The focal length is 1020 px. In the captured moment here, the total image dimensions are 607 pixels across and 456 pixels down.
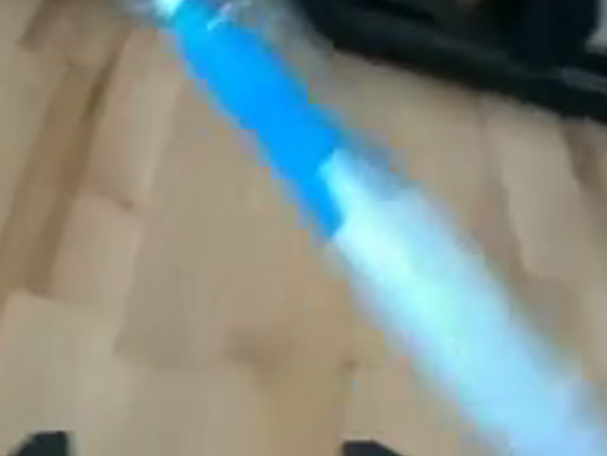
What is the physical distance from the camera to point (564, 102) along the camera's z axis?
2.133ft

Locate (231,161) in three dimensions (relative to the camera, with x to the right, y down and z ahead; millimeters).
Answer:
(-36, -31, 496)

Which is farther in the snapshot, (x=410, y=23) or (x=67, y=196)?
(x=410, y=23)

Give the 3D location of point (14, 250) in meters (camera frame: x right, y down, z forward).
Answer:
(-0.116, 0.008, 0.396)

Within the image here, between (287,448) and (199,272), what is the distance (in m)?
0.093

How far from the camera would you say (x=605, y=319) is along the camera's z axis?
19.33 inches

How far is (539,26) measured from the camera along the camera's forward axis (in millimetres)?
263

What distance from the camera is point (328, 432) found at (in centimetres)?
37.4

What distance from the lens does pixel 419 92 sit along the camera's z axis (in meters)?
0.615

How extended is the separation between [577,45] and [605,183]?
1.144 ft

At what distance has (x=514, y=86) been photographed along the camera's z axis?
0.641m

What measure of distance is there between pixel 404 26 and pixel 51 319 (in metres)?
0.338

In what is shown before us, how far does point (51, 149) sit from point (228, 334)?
0.130 meters

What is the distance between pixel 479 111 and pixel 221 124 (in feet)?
0.566

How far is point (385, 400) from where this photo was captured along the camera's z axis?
0.397m

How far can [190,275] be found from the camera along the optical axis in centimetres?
41.9

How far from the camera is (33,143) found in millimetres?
457

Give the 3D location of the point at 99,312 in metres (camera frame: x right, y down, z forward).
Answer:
(-0.079, 0.032, 0.383)

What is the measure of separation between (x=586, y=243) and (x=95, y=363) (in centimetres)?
27.8
